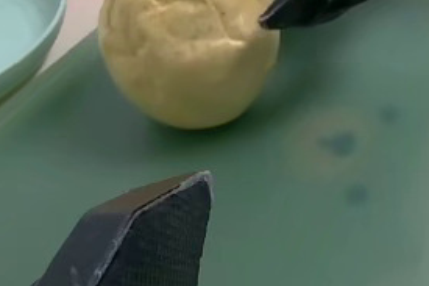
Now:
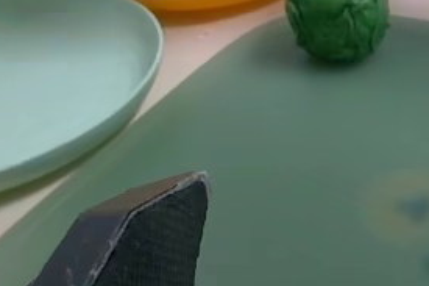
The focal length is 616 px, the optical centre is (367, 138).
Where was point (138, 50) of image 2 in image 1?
[37, 2]
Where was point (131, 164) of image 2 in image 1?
[39, 117]
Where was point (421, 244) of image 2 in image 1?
[346, 178]
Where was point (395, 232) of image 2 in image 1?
[319, 168]
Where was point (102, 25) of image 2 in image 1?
out of view
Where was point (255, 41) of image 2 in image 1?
out of view
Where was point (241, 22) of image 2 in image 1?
out of view
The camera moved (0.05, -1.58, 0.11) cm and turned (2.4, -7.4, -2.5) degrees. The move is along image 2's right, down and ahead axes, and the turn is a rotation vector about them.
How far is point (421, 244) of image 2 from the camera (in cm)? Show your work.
In image 1: (346, 178)
Lens distortion: small
Without the rotation = (346, 178) rotated by (-2.4, 7.4, 2.5) degrees = (423, 205)
Shift in y = 205 - 244 = -39 px
Pixels from centre = 205 - 138 = 67 px
Depth = (focal length * move down - pixels from centre * move ahead) / shift = (616 * (-1.58) - 67 * 0.11) / (-39) = (-973.28 - 7.37) / (-39) = -980.65 / (-39) = 25.1 cm
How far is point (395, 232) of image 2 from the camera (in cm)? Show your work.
In image 1: (319, 168)
Lens distortion: small
Without the rotation = (319, 168) rotated by (-2.4, 7.4, 2.5) degrees = (397, 193)
Shift in y = 193 - 232 = -39 px
Pixels from centre = 193 - 138 = 55 px
Depth = (focal length * move down - pixels from centre * move ahead) / shift = (616 * (-1.58) - 55 * 0.11) / (-39) = (-973.28 - 6.05) / (-39) = -979.33 / (-39) = 25.1 cm
